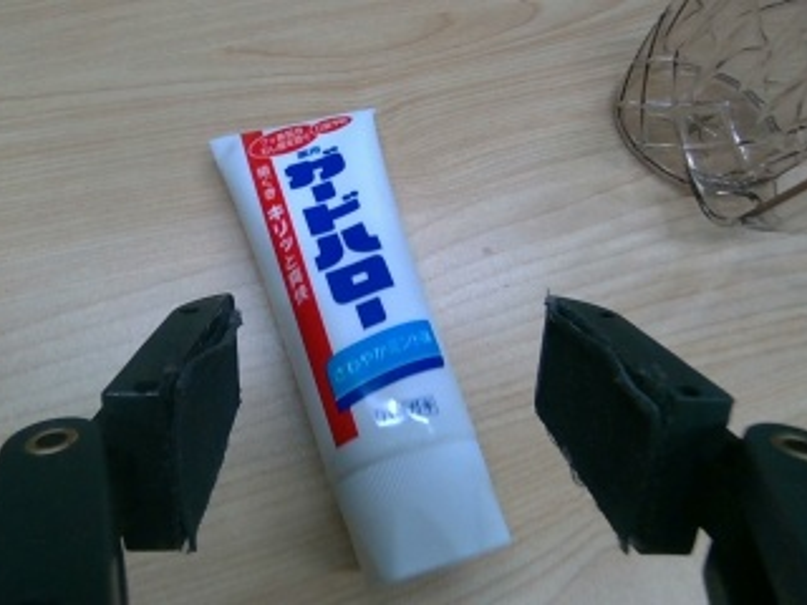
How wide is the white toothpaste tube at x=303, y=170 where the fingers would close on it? 1.5 inches.
